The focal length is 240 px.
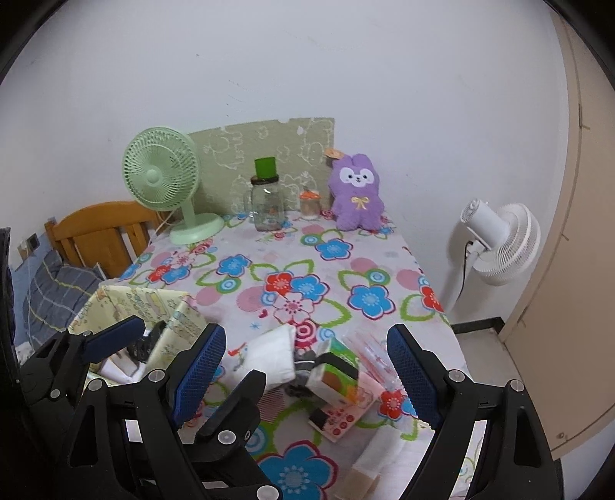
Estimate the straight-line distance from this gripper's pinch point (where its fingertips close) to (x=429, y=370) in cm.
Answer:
7.2

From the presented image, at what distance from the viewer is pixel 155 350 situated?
195 millimetres

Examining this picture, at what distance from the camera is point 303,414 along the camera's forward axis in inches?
9.16

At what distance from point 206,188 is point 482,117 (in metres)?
0.939

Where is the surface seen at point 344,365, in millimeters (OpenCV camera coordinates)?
(44, 114, 245)

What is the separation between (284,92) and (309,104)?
77 millimetres

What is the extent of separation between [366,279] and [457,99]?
640 mm

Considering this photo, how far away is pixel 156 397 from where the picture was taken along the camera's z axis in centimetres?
6.0

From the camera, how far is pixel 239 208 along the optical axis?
28.53 inches

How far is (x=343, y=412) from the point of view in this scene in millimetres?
223

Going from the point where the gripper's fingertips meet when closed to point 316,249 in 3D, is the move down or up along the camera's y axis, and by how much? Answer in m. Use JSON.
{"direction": "up", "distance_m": 0.068}

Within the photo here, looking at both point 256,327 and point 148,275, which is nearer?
point 256,327

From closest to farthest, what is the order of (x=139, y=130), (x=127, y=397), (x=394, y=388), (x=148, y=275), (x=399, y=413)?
(x=127, y=397) < (x=399, y=413) < (x=394, y=388) < (x=148, y=275) < (x=139, y=130)

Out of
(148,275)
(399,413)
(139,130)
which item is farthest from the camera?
(139,130)

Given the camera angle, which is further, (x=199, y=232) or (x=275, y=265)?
(x=199, y=232)

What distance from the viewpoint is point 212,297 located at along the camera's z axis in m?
0.406

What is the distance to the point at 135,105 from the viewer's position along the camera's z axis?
49.5 cm

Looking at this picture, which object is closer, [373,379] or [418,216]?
[373,379]

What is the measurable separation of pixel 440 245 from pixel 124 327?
912mm

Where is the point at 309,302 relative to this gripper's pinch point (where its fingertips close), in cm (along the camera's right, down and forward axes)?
(0.6, 2.7, 25.9)

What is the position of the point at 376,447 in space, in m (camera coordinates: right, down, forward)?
(0.074, 0.191, 0.183)

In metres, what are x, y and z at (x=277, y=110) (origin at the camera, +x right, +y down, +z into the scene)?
(-0.078, -0.424, 0.554)

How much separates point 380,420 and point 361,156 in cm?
61.9

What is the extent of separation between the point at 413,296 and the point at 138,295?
44.3 centimetres

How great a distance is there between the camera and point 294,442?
0.203 m

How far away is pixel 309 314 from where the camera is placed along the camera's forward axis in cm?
36.6

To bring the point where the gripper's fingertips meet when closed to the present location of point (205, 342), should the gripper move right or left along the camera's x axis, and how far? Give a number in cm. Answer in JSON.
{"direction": "left", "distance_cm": 4.6}
